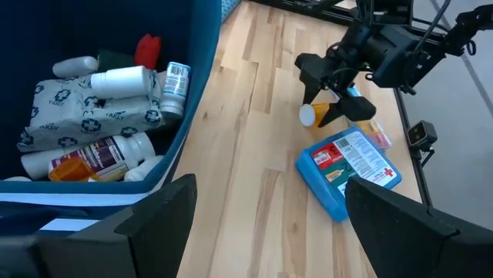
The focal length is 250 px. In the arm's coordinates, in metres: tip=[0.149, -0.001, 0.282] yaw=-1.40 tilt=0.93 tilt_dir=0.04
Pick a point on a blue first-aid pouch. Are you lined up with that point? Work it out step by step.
Blue first-aid pouch: at (347, 157)
Where the gripper would land if lowered vertically: (220, 265)
Offset right in the image ≈ 0.218 m
Offset up in the image ≈ 0.179 m
Image right, in the arm's axes = (cos(yaw), sin(yaw)) = (cos(-1.40), sin(-1.40)) = (0.170, -0.985)
Image up, in the arm's axes = (-sin(yaw), cos(yaw)) = (0.985, 0.170)
Move = offset right * image right + offset up * image up = 0.218 * (0.170, -0.985) + 0.179 * (0.985, 0.170) = (0.213, -0.184) m
Target = tip + move = (0.149, -0.001) + (0.213, -0.184) = (0.362, -0.185) m
Length of the move = sqrt(0.213^2 + (-0.184)^2) = 0.281 m
Lined up (within 0.02 m)? 0.281 >= 0.02, so no
